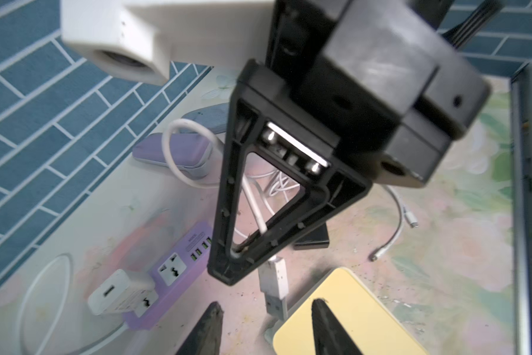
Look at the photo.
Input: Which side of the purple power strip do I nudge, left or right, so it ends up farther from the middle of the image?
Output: right
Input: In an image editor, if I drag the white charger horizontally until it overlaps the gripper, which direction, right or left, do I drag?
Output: right
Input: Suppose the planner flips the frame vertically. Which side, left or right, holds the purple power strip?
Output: left
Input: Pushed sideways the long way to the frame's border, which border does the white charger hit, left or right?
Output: right
